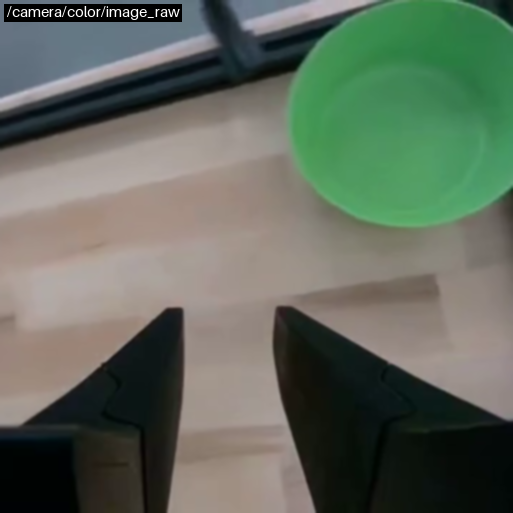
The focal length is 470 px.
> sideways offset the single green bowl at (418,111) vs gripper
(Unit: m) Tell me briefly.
Roughly 0.121m right for the single green bowl at (418,111).
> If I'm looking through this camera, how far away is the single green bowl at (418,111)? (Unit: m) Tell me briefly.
The depth is 0.273m.
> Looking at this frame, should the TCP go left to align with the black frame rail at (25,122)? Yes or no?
Yes.
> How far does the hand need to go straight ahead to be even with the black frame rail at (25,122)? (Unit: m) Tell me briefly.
The black frame rail at (25,122) is 0.264m ahead.
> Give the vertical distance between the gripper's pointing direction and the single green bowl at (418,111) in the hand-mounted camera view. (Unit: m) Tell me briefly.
Moving 0.039m up aligns it.
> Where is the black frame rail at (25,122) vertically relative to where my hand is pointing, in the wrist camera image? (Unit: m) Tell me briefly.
It's 0.028m up.
